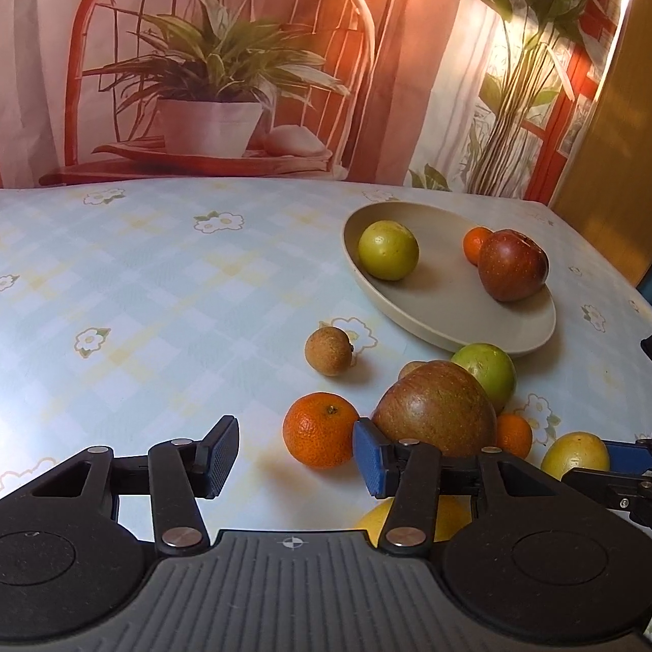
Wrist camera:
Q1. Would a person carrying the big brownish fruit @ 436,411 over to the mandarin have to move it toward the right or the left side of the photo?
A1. left

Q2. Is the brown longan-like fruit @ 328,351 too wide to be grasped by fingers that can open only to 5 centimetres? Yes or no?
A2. no

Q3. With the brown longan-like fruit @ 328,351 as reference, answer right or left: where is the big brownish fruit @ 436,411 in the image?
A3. right

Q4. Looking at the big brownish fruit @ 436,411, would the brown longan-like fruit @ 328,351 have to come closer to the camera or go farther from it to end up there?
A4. closer

